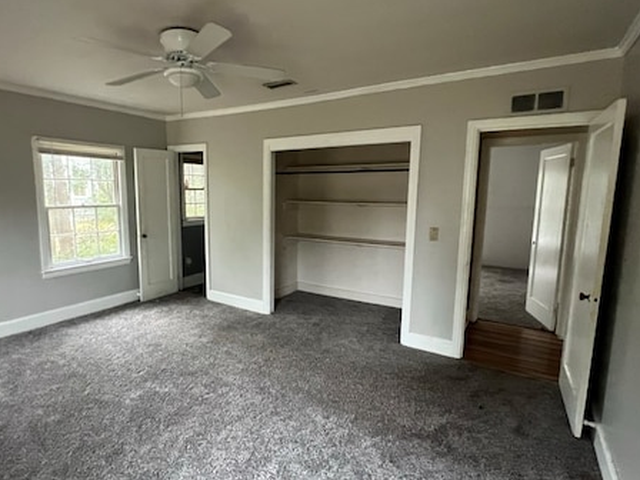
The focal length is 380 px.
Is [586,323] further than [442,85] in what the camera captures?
No

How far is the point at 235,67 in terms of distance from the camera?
88.6 inches

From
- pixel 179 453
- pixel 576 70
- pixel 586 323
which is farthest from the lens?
pixel 576 70

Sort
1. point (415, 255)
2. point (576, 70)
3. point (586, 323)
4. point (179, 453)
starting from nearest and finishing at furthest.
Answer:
point (179, 453)
point (586, 323)
point (576, 70)
point (415, 255)

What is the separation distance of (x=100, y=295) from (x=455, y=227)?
4097 millimetres

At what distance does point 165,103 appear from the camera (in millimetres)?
4365

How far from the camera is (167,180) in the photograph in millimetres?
5107

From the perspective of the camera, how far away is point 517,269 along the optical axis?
7.62 m

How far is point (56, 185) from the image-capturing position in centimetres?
404

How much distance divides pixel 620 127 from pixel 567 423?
6.14 feet

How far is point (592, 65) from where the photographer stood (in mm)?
2999

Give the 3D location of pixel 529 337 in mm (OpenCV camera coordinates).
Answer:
(2146, 1022, 4252)

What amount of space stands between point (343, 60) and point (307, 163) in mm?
2562

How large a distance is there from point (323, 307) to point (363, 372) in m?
1.78

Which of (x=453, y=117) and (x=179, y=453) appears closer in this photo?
(x=179, y=453)

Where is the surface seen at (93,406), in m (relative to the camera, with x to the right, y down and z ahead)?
(-1.60, 1.17, 2.54)

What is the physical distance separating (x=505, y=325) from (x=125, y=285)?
467 cm

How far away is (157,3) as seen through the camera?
200 cm

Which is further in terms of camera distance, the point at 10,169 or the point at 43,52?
the point at 10,169

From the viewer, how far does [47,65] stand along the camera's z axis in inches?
116

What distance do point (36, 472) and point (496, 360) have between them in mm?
3561

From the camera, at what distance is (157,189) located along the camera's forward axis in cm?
496

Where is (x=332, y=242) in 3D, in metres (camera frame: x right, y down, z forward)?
(0.13, 0.03, 5.30)
